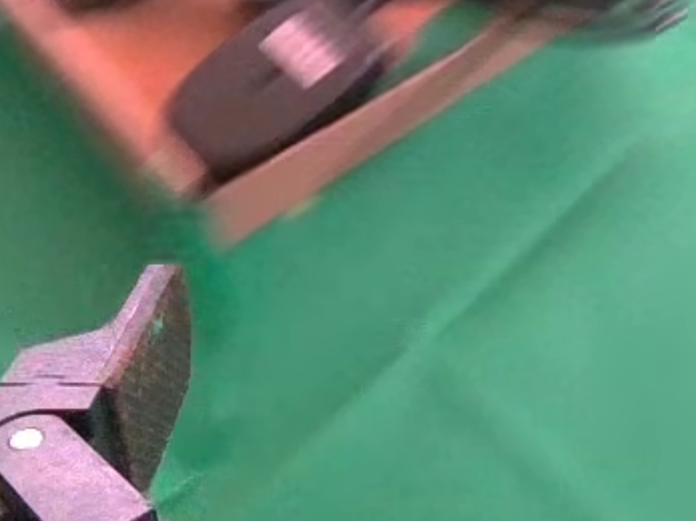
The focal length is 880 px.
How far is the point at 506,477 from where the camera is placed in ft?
1.079

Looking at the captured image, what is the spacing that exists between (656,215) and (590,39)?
0.345ft

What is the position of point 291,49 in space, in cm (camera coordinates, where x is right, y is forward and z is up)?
(-2.2, 35.6, 8.6)

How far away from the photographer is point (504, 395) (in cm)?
34.5

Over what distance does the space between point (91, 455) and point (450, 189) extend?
301mm

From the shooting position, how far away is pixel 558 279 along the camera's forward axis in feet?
1.215

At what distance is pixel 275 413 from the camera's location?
33.9cm

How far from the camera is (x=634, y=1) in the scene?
0.365 meters

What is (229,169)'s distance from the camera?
335 mm

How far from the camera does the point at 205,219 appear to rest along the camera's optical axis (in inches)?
13.21

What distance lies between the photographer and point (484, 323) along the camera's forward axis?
359 mm

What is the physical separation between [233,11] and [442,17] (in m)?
0.102

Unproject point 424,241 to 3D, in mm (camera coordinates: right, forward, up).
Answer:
(33, 377, 8)

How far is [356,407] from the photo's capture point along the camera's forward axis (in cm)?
34.1

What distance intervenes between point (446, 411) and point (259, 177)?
0.379 ft

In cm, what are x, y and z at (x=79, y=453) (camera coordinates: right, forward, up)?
(-3.1, 10.4, -2.2)

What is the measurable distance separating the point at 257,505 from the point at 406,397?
69mm

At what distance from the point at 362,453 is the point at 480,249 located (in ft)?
0.338
